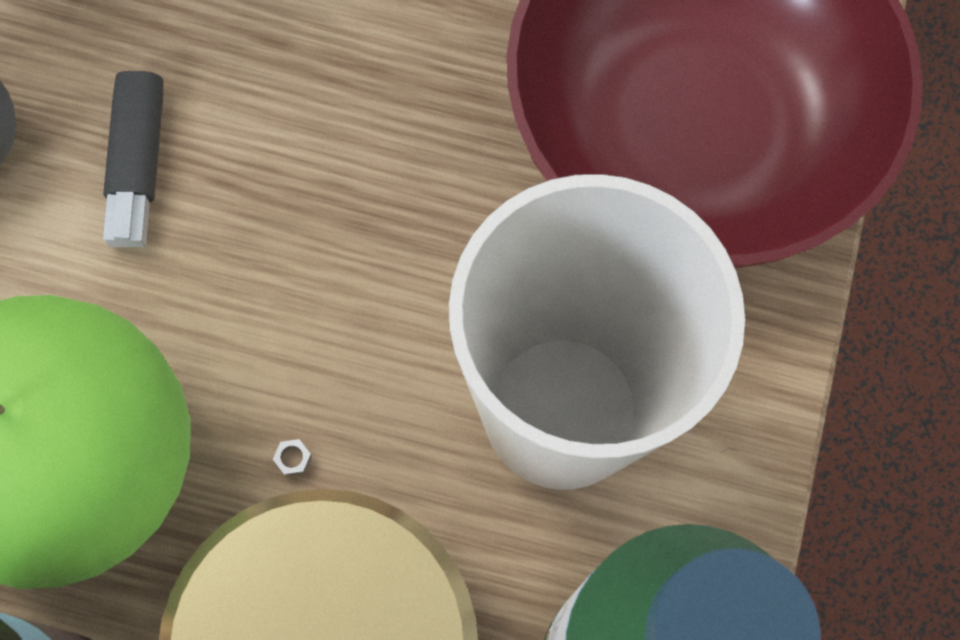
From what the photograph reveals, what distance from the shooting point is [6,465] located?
1.102ft

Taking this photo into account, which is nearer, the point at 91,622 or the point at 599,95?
the point at 91,622

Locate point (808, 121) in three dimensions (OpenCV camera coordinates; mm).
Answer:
(105, -64, 440)

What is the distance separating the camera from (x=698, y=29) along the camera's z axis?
45.0cm

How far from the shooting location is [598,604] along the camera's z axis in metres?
0.286

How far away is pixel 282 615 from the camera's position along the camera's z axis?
0.363 meters

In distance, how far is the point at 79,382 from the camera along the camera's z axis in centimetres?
34.5

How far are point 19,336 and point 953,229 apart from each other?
1.002 meters

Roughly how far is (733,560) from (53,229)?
263mm

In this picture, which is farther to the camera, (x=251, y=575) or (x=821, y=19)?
(x=821, y=19)

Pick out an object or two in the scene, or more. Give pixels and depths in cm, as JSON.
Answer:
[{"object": "plug", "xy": [132, 157], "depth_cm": 42.5}, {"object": "bowl", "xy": [724, 107], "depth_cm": 44.2}]

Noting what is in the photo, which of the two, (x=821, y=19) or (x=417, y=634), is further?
(x=821, y=19)

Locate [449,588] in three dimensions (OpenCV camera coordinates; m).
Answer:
(-0.008, 0.072, 0.366)

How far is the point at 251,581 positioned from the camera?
36.5cm

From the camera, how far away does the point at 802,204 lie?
1.393ft

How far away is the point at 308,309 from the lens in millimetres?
424

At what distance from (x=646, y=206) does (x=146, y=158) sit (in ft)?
0.570

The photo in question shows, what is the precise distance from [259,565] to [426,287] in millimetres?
106
